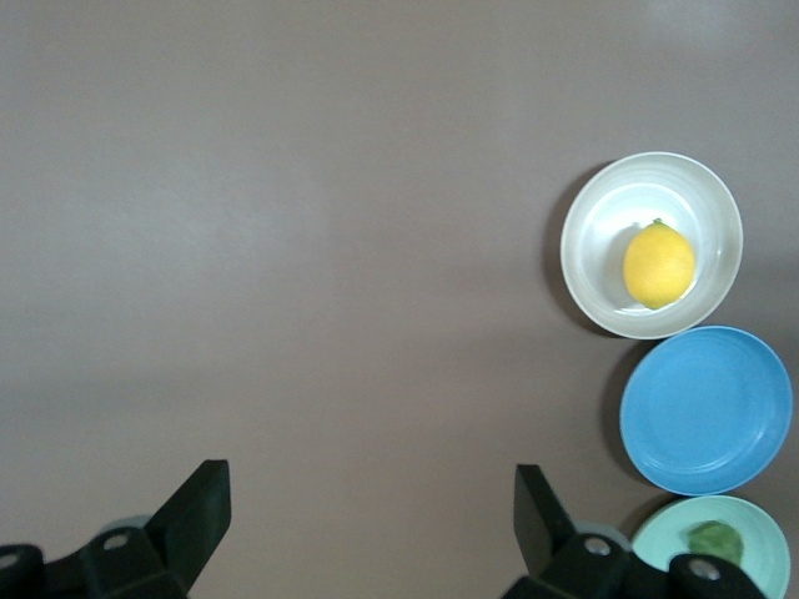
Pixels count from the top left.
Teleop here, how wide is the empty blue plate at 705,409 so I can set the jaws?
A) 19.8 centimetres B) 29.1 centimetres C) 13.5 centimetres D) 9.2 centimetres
A
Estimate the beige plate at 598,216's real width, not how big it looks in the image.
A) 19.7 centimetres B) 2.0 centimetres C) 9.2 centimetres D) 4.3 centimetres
A
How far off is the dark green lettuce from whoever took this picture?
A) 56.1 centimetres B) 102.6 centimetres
A
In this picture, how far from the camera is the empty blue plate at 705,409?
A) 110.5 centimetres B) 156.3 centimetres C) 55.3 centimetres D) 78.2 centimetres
C
